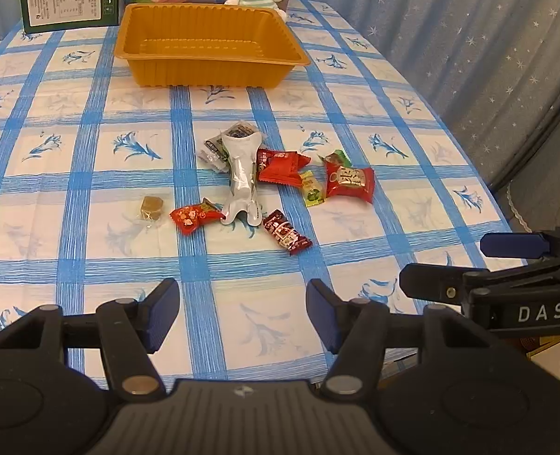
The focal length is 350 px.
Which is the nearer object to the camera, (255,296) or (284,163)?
(255,296)

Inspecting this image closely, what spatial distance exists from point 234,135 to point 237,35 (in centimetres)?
29.3

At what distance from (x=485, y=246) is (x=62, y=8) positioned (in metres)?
0.736

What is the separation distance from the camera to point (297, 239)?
0.347 metres

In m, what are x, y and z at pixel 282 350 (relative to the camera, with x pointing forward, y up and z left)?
(0.296, -0.109, -0.004)

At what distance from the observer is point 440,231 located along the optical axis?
1.391ft

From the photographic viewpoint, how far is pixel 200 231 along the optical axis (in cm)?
34.3

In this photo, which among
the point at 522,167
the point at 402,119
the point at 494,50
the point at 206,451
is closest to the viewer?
the point at 206,451

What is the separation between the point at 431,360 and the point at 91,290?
0.292m

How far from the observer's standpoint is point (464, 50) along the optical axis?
0.945 meters

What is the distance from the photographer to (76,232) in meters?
0.303

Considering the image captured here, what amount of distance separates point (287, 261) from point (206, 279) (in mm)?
84

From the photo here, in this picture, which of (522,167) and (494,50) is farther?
(522,167)

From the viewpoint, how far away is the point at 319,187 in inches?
15.72

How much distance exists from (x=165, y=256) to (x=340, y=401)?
0.284 meters

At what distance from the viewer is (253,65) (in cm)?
44.4

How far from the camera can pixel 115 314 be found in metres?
0.086

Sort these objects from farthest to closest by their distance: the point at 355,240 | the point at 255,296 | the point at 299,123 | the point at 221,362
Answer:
1. the point at 299,123
2. the point at 355,240
3. the point at 255,296
4. the point at 221,362

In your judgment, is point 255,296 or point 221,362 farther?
point 255,296

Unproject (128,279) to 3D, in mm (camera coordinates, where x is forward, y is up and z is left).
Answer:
(295, -49, 137)

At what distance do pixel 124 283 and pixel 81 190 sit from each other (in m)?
0.123

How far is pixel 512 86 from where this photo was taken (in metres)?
1.017

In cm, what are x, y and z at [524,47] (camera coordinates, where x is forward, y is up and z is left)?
(89.5, 60.9, -90.6)
